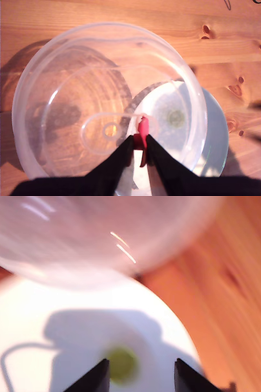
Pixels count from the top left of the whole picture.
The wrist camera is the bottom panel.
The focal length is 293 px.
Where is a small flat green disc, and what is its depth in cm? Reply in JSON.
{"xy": [121, 365], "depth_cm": 24.4}
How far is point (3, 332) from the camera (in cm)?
24.5
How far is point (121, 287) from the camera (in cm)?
26.1
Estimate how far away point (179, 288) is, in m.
0.281
